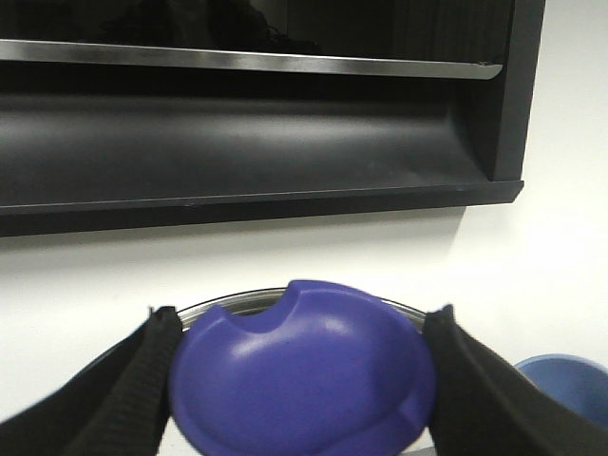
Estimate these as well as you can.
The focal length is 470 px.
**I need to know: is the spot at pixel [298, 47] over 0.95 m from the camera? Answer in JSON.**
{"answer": false}

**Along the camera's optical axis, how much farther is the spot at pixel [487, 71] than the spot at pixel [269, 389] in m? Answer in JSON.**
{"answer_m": 0.347}

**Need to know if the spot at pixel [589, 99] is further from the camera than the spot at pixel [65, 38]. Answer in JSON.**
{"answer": true}

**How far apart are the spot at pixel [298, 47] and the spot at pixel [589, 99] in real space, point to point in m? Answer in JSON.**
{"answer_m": 0.381}

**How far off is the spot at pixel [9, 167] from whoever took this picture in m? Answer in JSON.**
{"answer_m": 0.336}

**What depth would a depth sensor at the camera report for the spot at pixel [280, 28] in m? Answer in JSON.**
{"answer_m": 0.396}

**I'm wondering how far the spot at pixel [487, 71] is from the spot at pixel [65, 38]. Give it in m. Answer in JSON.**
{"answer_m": 0.362}

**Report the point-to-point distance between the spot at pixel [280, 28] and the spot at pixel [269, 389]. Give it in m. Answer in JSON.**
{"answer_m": 0.352}

